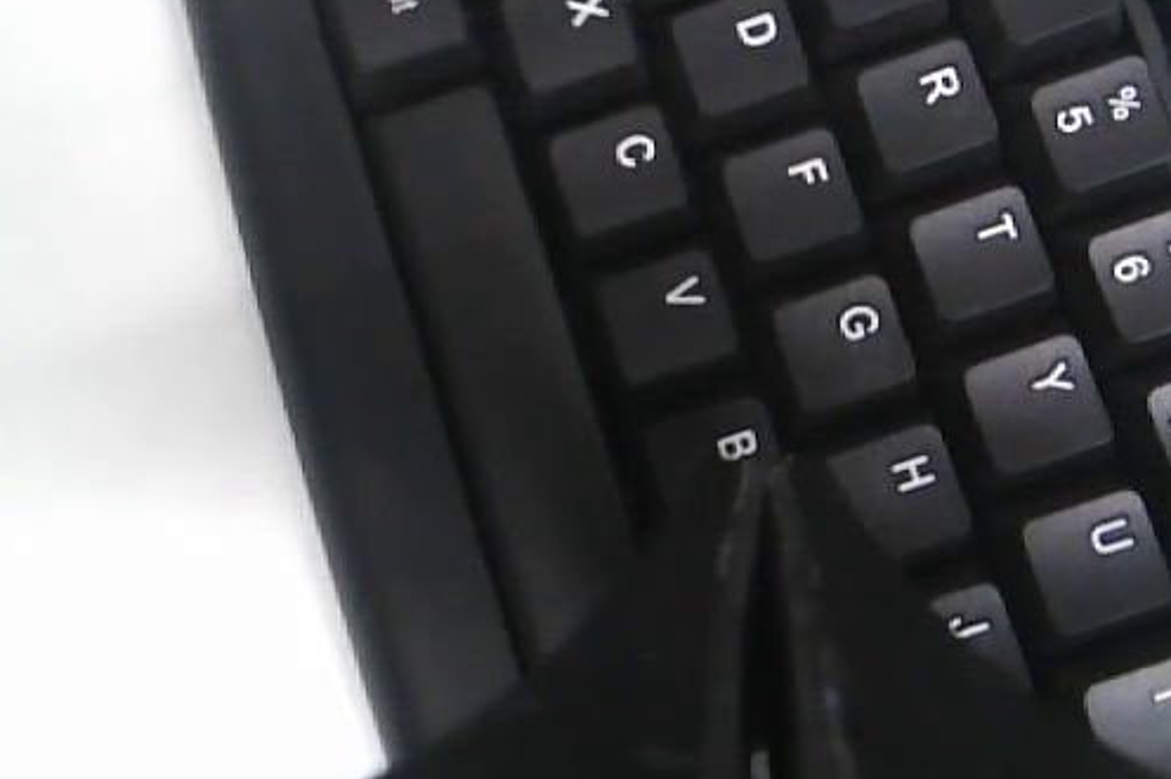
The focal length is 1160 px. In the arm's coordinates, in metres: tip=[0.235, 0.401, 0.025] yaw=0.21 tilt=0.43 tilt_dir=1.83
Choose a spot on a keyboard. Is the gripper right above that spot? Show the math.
Keyboard: at (947, 133)
Where the gripper would land: (762, 578)
Gap right in the image ≈ 0.020 m
Gap up in the image ≈ 0.053 m
Image right, in the arm's axes = (cos(yaw), sin(yaw)) = (cos(0.21), sin(0.21)) = (0.978, 0.208)
Image up, in the arm's axes = (-sin(yaw), cos(yaw)) = (-0.208, 0.978)
Move = gap right × image right + gap up × image up = 0.020 × (0.978, 0.208) + 0.053 × (-0.208, 0.978) = (0.009, 0.056) m
New position = tip + move = (0.235, 0.401) + (0.009, 0.056) = (0.244, 0.457) m
Distance to move = √(0.009² + 0.056²) = 0.057 m
Lined up (within 0.02 m)? 0.057 ≥ 0.02, so no
